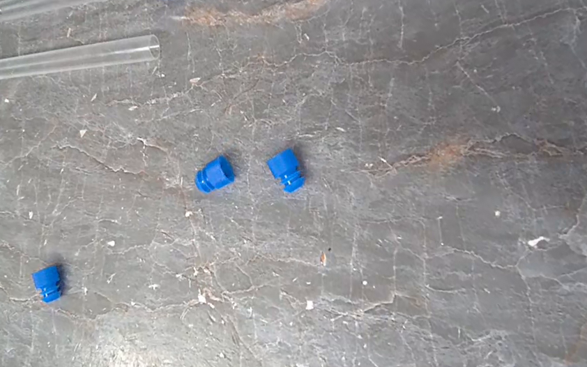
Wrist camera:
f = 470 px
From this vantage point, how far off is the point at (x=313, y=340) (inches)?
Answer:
10.3 in
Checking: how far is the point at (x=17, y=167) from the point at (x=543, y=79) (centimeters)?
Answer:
33.4 cm
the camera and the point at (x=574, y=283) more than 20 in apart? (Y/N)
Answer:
N
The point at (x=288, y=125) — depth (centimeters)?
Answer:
27.8 cm
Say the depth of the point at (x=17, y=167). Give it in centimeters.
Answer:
31.8 cm
